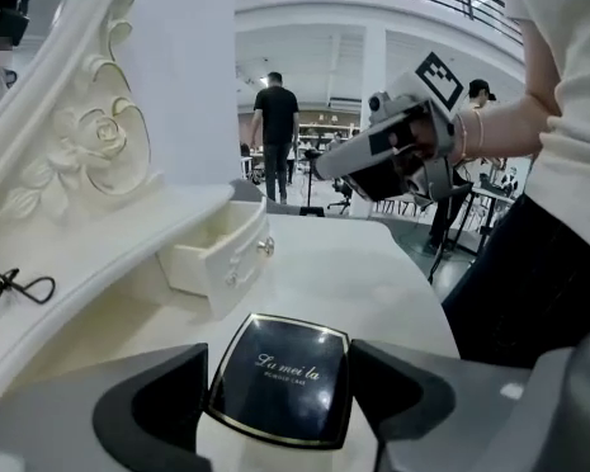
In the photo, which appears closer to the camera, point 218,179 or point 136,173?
point 136,173

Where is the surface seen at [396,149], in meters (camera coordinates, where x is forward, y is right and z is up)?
(0.171, 0.100, 0.086)

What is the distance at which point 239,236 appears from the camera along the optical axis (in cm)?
18.3

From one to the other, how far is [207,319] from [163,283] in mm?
65

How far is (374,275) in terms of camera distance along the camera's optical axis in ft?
0.811

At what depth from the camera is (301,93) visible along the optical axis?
12.397ft

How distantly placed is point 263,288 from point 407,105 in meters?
0.249

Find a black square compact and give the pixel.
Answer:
(279,378)

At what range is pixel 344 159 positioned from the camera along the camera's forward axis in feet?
0.585

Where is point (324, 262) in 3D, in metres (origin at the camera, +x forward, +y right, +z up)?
(0.274, 0.042, -0.037)

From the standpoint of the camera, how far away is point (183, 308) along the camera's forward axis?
0.590 feet

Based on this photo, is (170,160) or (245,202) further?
(170,160)

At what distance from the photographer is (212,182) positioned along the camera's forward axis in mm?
518

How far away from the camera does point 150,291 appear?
0.174 metres

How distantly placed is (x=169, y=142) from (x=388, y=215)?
299.4cm

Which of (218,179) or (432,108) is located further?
(218,179)

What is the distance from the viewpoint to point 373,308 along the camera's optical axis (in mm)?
195

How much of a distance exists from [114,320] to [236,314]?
144 mm
